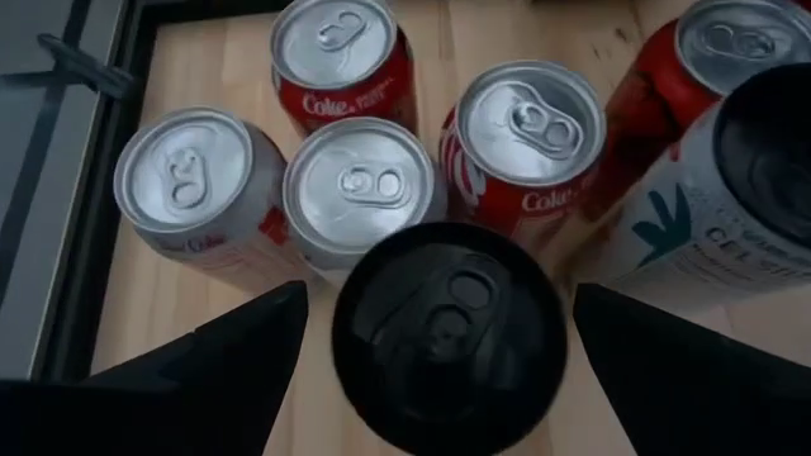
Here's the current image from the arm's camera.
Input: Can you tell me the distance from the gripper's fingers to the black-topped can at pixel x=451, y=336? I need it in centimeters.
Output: I estimate 1.6 cm.
